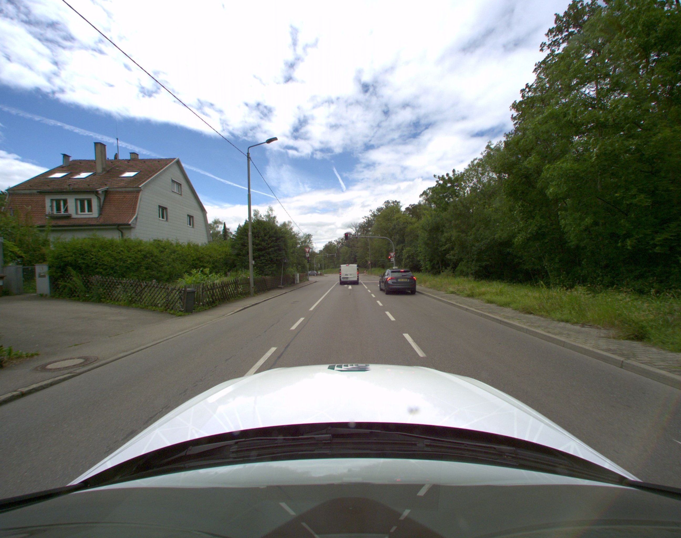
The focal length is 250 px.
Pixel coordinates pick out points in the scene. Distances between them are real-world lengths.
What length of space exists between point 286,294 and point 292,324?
1069 centimetres

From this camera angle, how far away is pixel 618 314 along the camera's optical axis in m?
5.23

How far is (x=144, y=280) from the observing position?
12.2 m

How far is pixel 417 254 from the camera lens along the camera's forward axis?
125ft

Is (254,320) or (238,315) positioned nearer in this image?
(254,320)

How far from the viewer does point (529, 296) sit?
26.9 ft

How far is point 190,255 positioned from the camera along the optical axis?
16306 millimetres

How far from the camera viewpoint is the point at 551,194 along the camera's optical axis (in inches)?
402

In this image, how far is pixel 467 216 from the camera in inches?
916

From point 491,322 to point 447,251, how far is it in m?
22.5

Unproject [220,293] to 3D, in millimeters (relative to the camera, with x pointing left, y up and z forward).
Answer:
(5661, -1155, 11534)

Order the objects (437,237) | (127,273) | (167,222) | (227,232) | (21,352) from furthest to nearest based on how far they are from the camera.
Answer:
(227,232), (437,237), (167,222), (127,273), (21,352)

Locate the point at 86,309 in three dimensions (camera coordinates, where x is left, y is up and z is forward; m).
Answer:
(9.44, -1.49, 9.30)

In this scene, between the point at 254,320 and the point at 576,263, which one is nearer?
the point at 254,320

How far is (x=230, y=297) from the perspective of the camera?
12701 millimetres

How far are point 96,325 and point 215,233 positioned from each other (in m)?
72.3

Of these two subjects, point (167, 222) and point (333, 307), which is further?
point (167, 222)

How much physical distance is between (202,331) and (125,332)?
201 centimetres

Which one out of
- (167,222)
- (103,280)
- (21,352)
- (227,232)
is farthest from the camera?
(227,232)

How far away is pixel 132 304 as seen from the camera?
10010 millimetres

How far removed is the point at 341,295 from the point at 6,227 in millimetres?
17403

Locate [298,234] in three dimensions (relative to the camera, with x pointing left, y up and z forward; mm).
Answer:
(6771, 4698, 36647)

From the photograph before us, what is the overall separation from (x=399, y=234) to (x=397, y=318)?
37452 millimetres
